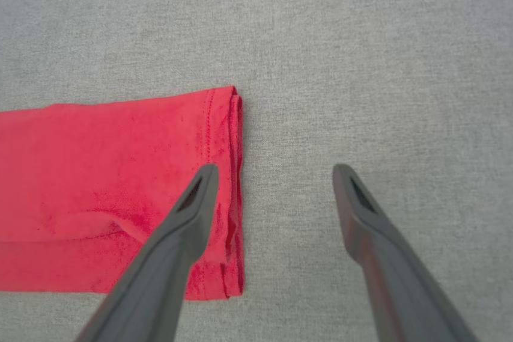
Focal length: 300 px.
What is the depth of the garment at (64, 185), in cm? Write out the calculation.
Physical size ≈ 13.8 cm
Edge pixels: (64, 104), (65, 291)
Size in the image = √((65 - 64)² + (291 - 104)²) = 187 px
Depth = focal length · physical size / size in the image = 300 · 13.8 / 187 = 22.1 cm
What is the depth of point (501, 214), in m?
0.173
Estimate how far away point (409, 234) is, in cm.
17.9
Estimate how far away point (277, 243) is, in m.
0.190
